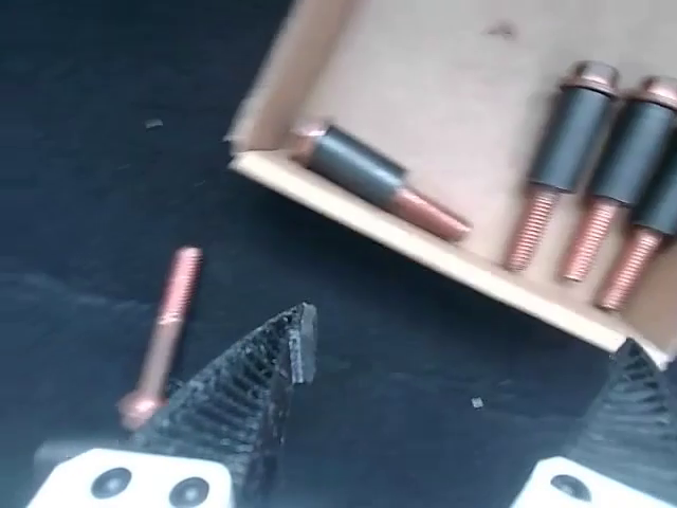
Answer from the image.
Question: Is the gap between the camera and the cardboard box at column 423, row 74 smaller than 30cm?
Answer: Yes.

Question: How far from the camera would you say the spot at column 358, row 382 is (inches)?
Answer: 8.1in.

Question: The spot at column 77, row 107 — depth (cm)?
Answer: 20.5cm.

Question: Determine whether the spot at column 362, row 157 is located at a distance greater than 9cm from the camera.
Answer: Yes.

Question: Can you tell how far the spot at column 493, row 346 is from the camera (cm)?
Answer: 19.9cm.

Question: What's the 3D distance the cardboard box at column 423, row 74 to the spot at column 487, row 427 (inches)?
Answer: 5.7in.

